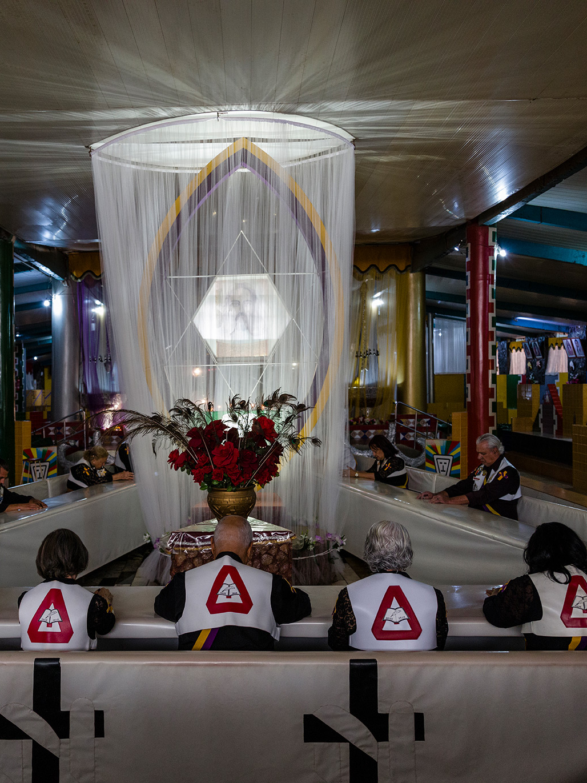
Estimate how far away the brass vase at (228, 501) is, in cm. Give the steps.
Opposite edges: (207, 502), (256, 499)
Actual span: about 28.0 cm
Apparent span = sqrt((256 - 207)^2 + (502 - 499)^2) = 49 px
Focal length: about 690 px
Distance = focal length * actual span / apparent span = 690 * 28.0 / 49 = 394.3 cm
